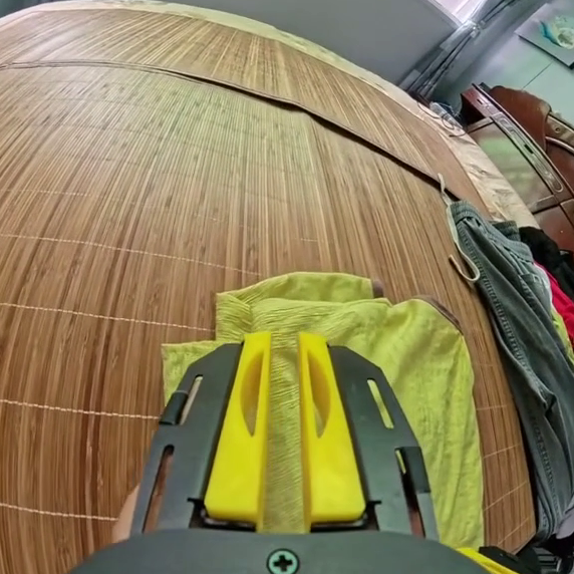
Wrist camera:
The picture puts point x=489, y=462 at a depth of 31.2 cm.
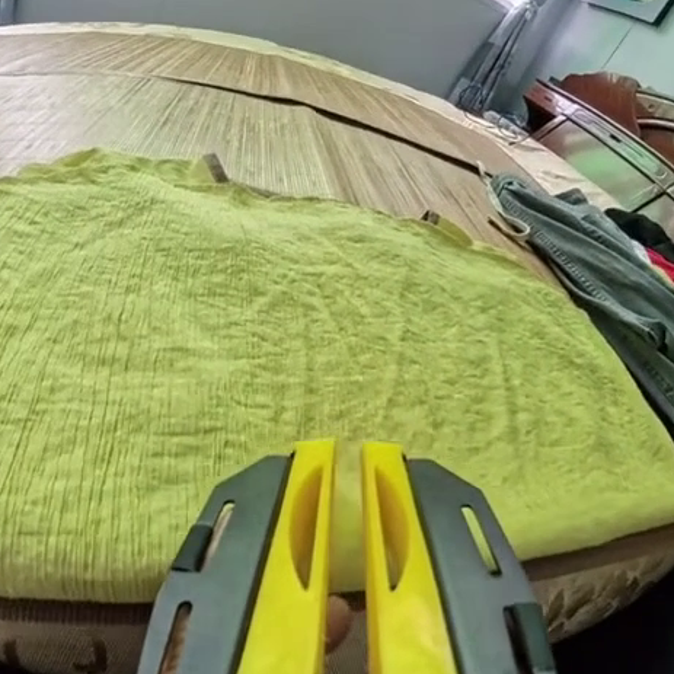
The picture puts point x=419, y=118 at a depth of 119.1 cm.
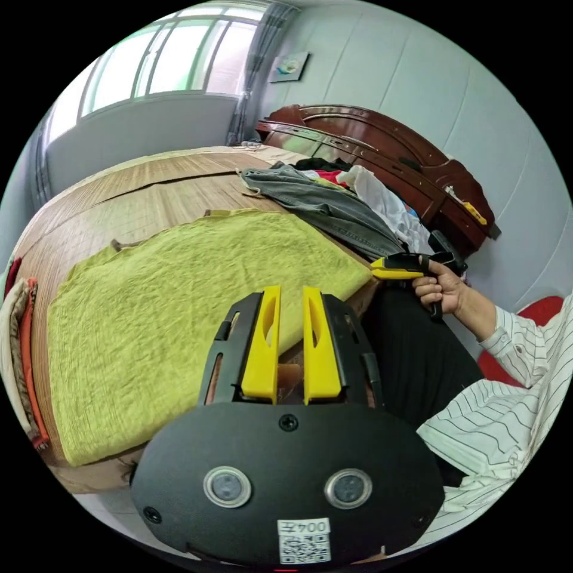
The picture puts point x=363, y=301 at a depth of 37.3 cm.
